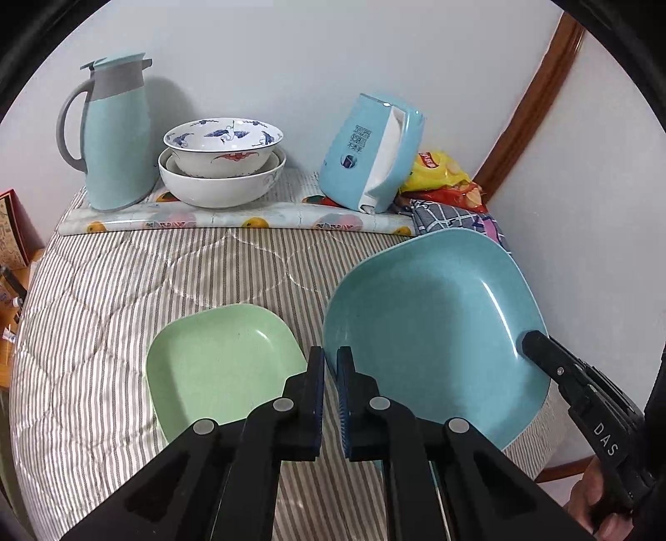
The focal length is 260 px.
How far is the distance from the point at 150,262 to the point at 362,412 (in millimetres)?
309

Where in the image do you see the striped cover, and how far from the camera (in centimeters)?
[124,291], 23.1 centimeters

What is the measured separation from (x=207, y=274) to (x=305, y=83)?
0.367 m

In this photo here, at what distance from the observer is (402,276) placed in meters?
0.156

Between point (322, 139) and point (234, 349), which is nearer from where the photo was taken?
point (234, 349)

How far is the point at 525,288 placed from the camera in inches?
5.29

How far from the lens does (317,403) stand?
8.1 centimetres

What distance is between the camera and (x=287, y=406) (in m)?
0.076

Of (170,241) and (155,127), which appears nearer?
(170,241)

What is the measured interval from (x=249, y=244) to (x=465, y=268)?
267 mm

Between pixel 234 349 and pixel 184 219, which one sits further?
pixel 184 219

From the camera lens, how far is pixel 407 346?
15.1 cm

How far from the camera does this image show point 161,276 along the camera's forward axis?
0.259m

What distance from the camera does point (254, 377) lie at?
0.227m

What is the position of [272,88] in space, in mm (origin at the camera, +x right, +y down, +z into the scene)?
(-97, -349, 337)

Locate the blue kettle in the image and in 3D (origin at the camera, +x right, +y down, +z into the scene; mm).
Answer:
(370, 150), at (63, -212, 346)

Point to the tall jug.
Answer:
(117, 137)

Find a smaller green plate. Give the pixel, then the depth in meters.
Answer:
[219, 367], 0.221 meters

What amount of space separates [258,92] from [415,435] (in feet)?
1.616

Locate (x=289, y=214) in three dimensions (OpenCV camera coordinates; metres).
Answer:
(-0.056, -0.106, 0.349)

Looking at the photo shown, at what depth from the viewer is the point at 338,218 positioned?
375mm
